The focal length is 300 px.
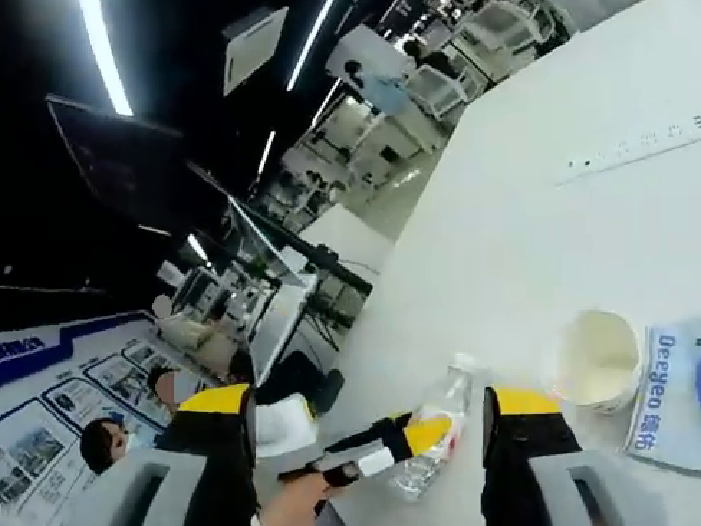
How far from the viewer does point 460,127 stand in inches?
34.46

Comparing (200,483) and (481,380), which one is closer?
(200,483)

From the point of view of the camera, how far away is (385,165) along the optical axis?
4.882 m

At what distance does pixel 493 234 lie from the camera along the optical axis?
1.448 ft

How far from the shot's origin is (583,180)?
31.2cm

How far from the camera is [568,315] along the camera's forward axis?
249mm

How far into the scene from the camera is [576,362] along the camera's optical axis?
0.154 metres

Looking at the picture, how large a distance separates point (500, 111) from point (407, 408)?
747 mm

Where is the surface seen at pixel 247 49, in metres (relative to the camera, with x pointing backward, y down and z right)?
(-2.554, -2.293, -1.147)

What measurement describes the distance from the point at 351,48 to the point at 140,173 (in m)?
5.277

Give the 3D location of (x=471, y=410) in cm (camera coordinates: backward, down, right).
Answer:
(-29.0, 16.5, 13.3)

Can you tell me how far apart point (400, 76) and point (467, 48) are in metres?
0.967

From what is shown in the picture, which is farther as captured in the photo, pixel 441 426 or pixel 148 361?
pixel 148 361

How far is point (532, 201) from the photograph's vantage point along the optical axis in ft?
1.298

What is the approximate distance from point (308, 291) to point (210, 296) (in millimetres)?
4625

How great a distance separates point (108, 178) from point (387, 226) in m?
3.110

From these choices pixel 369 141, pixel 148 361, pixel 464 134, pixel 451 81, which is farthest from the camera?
pixel 369 141

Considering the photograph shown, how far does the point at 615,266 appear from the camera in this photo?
0.219m

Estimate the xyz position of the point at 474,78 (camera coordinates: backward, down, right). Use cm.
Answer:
(-251.9, -190.4, 126.8)

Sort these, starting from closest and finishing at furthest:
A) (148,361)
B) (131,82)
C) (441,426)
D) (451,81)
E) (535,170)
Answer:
(441,426), (535,170), (131,82), (451,81), (148,361)

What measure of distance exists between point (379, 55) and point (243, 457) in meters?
5.707

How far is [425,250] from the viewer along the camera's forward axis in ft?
2.018

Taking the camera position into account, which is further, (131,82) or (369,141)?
(369,141)
